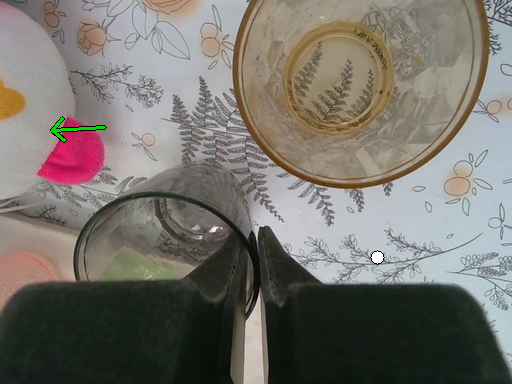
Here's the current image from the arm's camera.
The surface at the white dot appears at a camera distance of 0.190 m.
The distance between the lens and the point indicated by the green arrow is 0.158 m.
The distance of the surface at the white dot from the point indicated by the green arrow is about 0.193 m.
